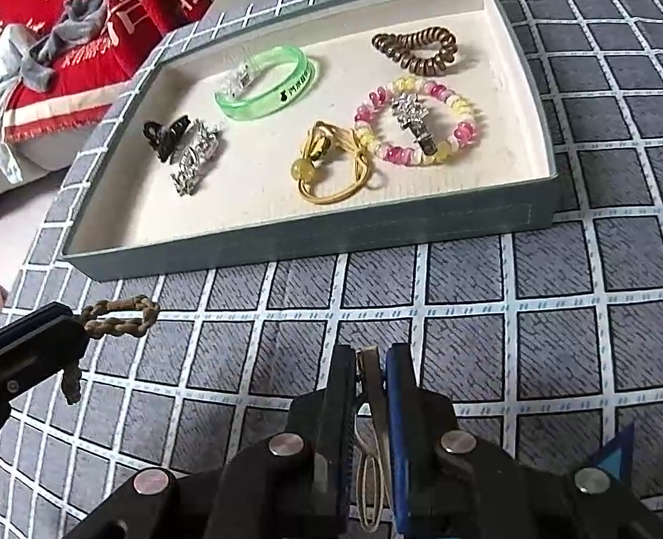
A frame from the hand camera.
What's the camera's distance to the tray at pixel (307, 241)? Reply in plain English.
The camera is 207 mm from the tray at pixel (307, 241).
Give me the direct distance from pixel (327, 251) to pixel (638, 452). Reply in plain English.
I'd say 166 mm.
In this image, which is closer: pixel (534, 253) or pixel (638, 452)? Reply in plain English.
Pixel (638, 452), I think.
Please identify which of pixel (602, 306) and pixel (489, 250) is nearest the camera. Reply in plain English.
The nearer one is pixel (602, 306).
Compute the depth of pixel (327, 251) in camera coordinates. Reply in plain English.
It's roughly 214 mm from the lens.
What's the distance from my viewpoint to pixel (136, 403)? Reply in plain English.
Roughly 220 mm from the viewpoint.
